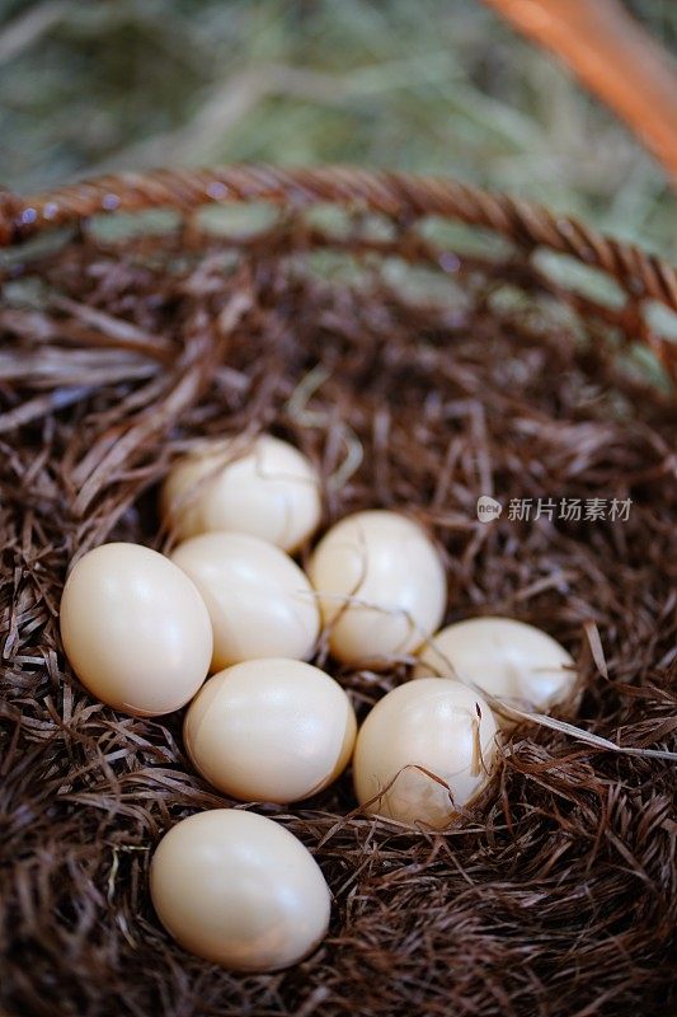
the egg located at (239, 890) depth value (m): 0.398
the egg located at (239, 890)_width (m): 0.044
